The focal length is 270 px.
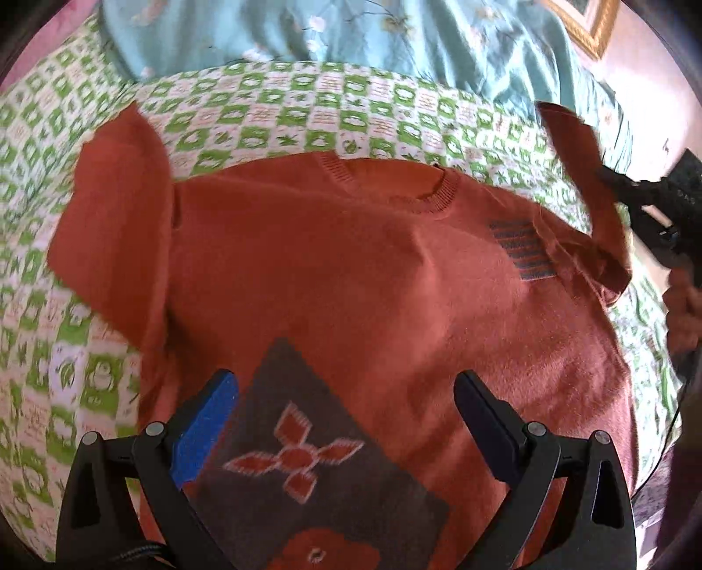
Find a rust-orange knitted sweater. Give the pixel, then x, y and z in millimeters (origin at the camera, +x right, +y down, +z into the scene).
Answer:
[351,272], at (4, -15, 179)

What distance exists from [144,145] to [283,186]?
0.20 m

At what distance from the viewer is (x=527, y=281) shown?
0.25 meters

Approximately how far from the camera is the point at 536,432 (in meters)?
0.06

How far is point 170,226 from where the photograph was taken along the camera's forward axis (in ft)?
0.55

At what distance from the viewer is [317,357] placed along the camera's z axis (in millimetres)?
143

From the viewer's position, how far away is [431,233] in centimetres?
22.4

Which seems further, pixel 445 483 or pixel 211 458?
pixel 445 483

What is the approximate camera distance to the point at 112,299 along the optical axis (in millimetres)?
148

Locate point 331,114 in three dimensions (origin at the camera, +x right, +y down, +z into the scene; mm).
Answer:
(-19, -240, 302)

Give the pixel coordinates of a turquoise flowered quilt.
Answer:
[307, 31]

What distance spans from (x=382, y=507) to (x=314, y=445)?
5.9 cm

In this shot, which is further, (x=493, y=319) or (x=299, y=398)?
(x=493, y=319)

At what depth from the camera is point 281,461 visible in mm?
118

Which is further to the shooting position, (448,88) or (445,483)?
(448,88)

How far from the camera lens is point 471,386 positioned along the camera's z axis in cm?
9.7

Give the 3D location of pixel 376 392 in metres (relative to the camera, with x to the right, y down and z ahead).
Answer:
(0.018, 0.057, 0.152)

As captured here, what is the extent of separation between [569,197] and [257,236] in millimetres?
577

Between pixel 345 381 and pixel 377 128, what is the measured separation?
319 mm
